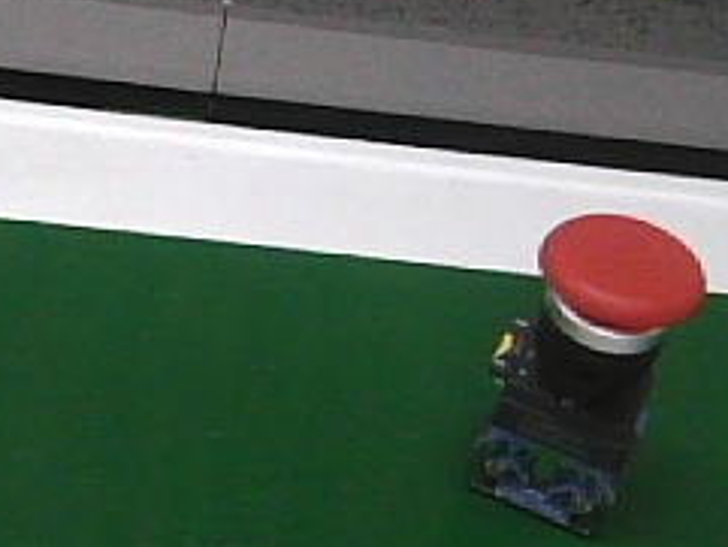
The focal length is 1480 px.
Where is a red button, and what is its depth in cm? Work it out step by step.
Location: (620, 276)
Opposite edges: (545, 273), (702, 273)
Span in pixels = 702 - 545 = 157 px
Actual span ≈ 3.6 cm
Depth = focal length * actual span / span in pixels = 1480 * 3.6 / 157 = 33.9 cm
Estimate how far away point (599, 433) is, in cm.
35.7
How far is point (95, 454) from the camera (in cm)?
38.0
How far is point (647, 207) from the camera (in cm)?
60.3
